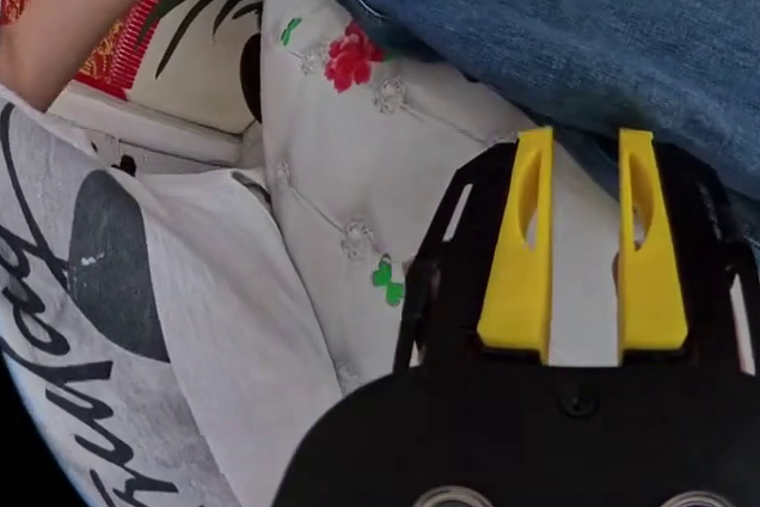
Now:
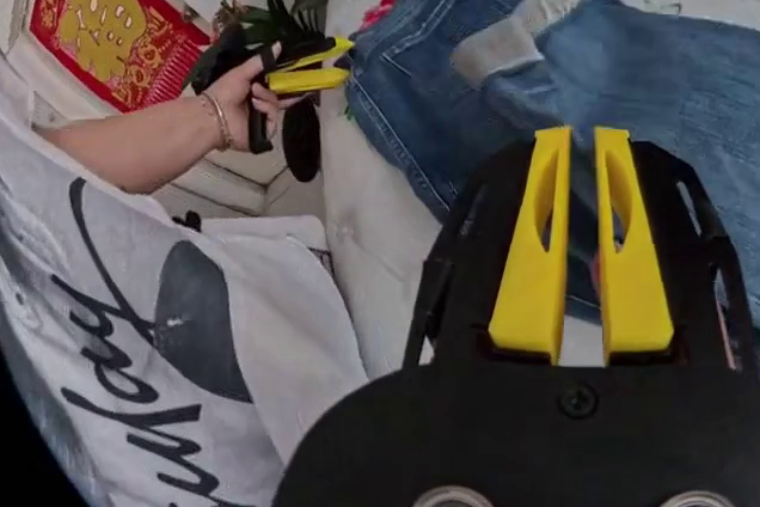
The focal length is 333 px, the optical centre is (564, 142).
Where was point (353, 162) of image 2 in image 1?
[290, 90]
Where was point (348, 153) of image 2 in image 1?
[285, 81]
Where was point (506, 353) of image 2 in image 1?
on the gripper
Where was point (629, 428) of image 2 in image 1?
on the gripper
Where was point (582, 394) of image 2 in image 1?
on the gripper
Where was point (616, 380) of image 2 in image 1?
on the gripper
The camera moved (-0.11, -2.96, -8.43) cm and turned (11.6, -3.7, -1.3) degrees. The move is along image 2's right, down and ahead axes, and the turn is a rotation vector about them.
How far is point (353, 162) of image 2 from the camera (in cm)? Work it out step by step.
Match in image 1: (290, 90)
Lens distortion: too large to triangulate
Depth ≈ 43.6 cm
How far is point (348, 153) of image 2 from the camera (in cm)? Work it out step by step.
Match in image 1: (285, 81)
Lens distortion: too large to triangulate
Depth ≈ 44.5 cm
